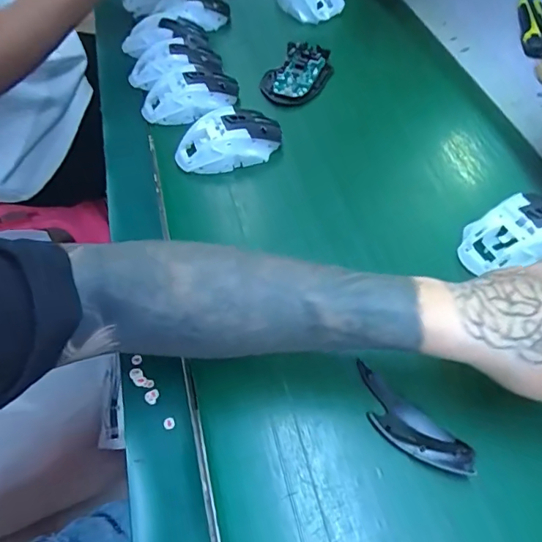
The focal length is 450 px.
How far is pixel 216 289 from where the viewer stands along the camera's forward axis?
0.274 metres

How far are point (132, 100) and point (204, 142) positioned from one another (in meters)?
0.128

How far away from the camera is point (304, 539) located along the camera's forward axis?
0.294m

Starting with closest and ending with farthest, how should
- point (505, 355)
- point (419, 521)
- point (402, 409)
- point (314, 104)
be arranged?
point (505, 355), point (419, 521), point (402, 409), point (314, 104)

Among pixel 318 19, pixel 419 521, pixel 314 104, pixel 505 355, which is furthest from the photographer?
pixel 318 19

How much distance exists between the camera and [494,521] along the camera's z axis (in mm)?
299

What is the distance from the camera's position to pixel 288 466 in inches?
12.53

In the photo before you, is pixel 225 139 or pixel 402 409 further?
pixel 225 139

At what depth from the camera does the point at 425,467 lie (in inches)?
12.39

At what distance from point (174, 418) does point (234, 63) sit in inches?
20.91

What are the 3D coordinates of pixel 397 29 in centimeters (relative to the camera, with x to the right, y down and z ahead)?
(16.5, -31.5, 59.2)

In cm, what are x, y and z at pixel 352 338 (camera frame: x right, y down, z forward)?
(5.0, 4.1, 27.8)

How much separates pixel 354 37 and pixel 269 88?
6.22 inches

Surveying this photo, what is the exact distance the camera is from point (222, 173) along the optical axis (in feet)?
1.598

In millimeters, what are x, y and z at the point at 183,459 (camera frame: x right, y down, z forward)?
(-63, 136, 327)

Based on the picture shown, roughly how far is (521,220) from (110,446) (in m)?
0.716

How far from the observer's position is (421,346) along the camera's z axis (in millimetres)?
268

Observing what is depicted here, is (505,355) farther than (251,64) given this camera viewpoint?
No

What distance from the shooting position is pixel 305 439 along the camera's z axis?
12.94 inches

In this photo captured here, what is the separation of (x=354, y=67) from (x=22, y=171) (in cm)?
55.3

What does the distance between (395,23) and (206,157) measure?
1.103ft

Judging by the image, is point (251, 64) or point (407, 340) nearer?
point (407, 340)

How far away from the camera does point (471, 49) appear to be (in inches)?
24.04
